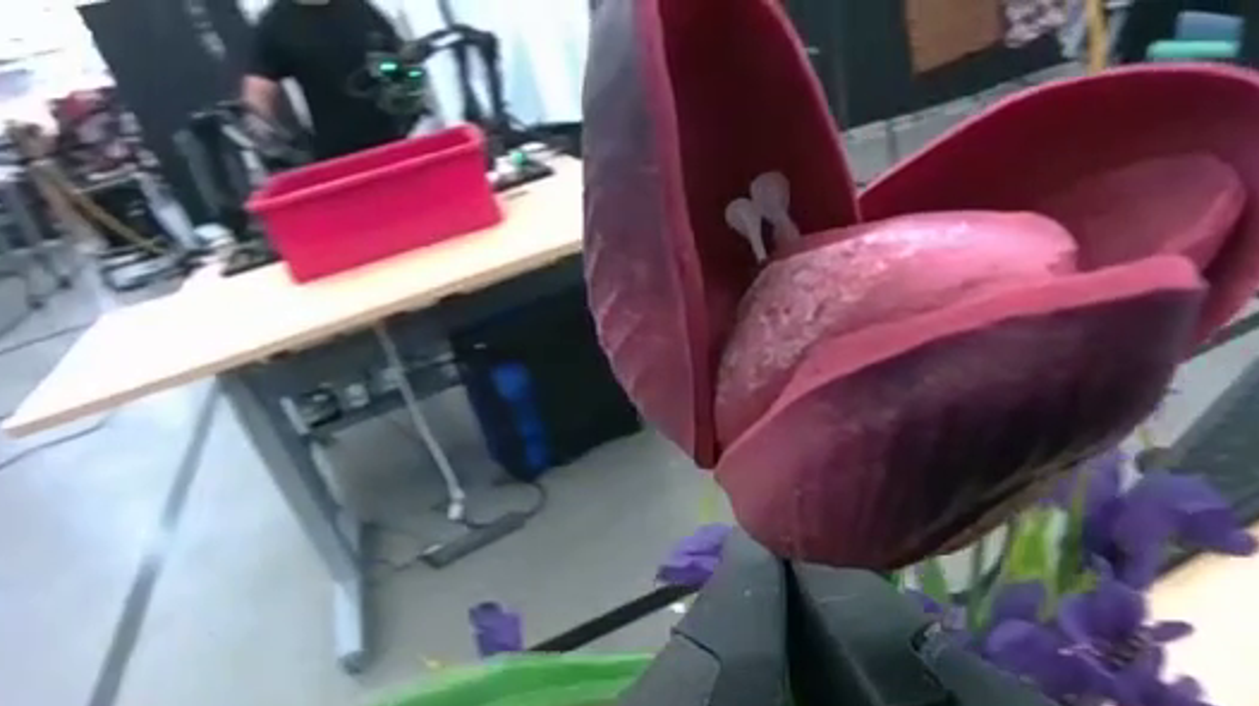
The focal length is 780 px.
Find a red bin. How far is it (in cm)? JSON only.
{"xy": [379, 197], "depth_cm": 175.6}
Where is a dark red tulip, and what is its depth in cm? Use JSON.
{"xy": [934, 266], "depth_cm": 7.0}
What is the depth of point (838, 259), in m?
0.07
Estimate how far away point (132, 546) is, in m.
2.73
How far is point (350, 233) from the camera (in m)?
1.77
